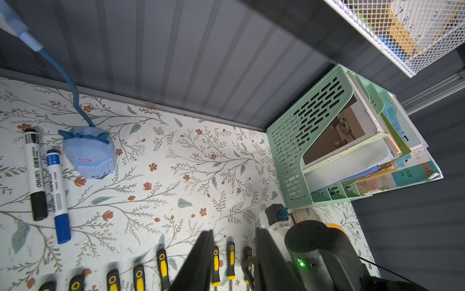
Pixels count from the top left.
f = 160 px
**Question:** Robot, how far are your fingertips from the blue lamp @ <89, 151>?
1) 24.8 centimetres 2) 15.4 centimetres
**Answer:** 1

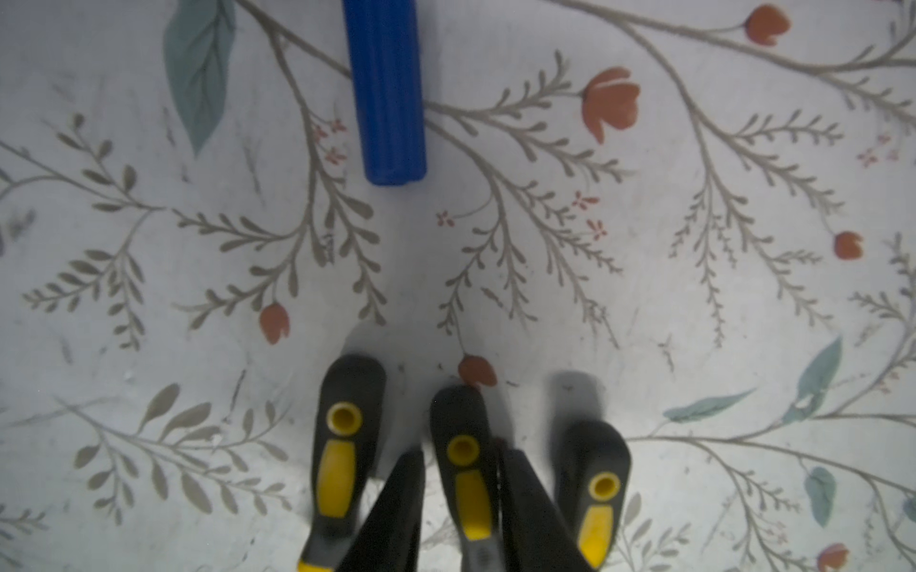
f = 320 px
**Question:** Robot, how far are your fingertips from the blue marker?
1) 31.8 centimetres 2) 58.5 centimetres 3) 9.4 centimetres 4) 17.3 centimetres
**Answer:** 3

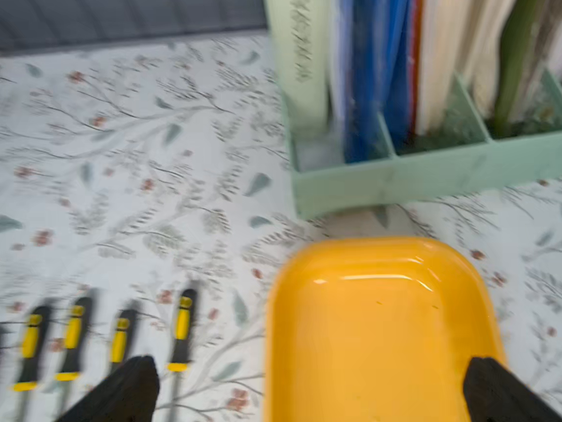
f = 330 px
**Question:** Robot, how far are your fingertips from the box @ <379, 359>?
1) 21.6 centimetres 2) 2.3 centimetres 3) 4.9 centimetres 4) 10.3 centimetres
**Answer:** 1

